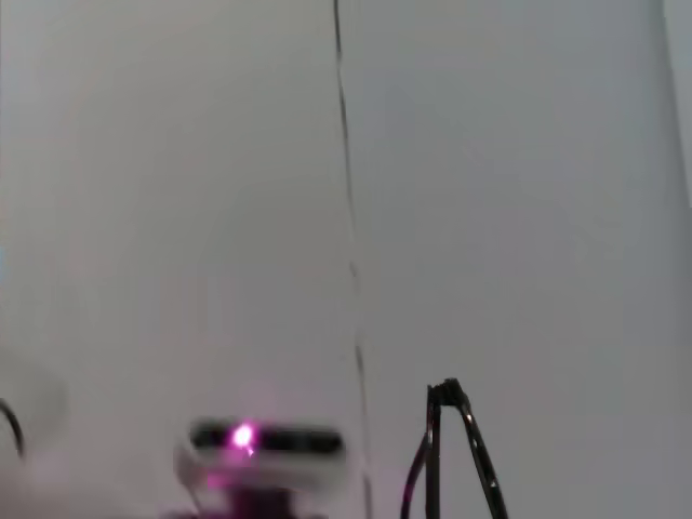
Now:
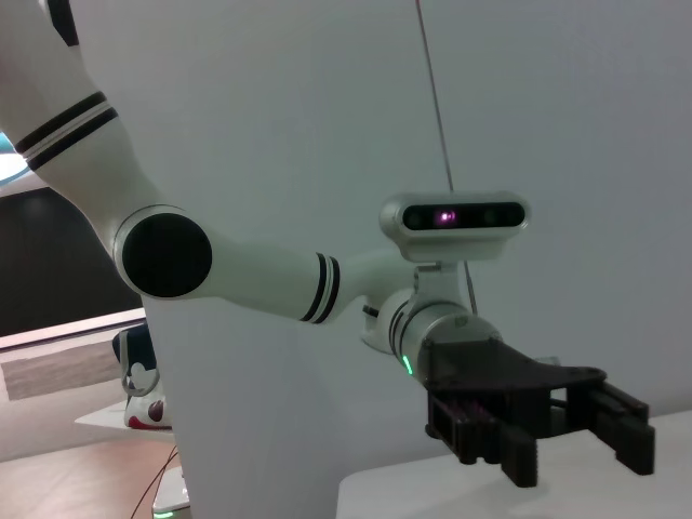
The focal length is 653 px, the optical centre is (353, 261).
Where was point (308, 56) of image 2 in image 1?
[234, 245]
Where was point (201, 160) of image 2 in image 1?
[99, 339]
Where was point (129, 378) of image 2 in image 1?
out of view
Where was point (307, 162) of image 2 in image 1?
[215, 354]
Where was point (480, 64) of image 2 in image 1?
[410, 275]
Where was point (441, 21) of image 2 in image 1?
[374, 228]
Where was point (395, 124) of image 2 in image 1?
[315, 325]
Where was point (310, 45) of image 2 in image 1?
[238, 235]
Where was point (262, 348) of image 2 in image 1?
out of view
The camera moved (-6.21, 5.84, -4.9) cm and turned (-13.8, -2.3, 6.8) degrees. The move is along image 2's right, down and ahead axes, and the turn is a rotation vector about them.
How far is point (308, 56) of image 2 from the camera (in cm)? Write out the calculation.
In image 1: (234, 245)
Lens distortion: small
With the camera's turn undone = (234, 245) rotated by (13.8, 2.3, -6.8) degrees = (247, 98)
Disparity in x = 247 - 308 = -61 px
Pixels from centre = 247 - 353 = -106 px
Depth = (focal length * move right - pixels from centre * move ahead) / disparity = (653 * (-6.21) - (-106) * (-4.9)) / (-61) = (-4055.13 - 519.4) / (-61) = -4574.53 / (-61) = 75.0 cm
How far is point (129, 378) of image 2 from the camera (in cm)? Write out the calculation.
In image 1: out of view, so can't triangulate
Estimated depth ~ 112.2 cm
